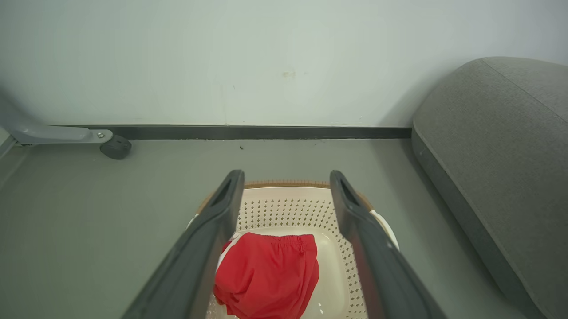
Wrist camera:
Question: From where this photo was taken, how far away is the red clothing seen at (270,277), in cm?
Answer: 33.8

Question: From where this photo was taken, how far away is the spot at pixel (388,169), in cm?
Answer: 64.5

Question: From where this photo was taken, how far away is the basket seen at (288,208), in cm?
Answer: 43.6

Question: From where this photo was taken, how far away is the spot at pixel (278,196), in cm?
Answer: 40.5

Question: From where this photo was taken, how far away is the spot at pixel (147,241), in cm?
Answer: 43.0

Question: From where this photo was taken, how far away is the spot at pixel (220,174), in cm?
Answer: 55.2

